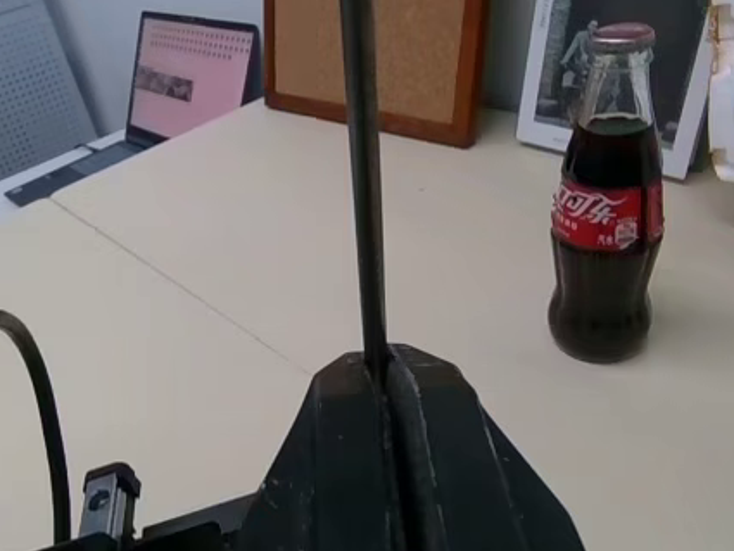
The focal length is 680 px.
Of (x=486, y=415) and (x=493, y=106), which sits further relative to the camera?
(x=493, y=106)

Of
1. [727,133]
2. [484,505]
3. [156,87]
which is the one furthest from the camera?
[156,87]

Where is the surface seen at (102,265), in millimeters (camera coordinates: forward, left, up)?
(556, 221, 9)

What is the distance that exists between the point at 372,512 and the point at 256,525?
11 mm

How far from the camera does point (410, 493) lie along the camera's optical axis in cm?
6.8

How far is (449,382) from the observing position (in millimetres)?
79

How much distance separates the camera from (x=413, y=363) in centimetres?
8.4

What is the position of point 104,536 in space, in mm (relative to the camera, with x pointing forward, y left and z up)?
(143, 58, -58)

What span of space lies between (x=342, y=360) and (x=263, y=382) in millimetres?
330

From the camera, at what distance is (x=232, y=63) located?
99.5 centimetres

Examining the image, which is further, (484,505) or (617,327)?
(617,327)

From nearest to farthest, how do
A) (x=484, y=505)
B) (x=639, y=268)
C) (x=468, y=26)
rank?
(x=484, y=505), (x=639, y=268), (x=468, y=26)

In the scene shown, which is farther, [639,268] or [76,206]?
[76,206]

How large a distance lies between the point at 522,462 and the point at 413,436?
0.45 inches

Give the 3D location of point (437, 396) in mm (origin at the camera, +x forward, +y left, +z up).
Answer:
(76, -8, -14)

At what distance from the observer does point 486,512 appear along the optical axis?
0.06m

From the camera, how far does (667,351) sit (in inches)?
15.76

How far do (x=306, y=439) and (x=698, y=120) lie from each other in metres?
0.55

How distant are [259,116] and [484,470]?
30.46 inches

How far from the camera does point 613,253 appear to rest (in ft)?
1.17

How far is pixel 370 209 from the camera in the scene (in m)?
0.09

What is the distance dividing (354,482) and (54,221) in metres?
0.65

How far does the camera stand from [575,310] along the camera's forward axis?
388 millimetres
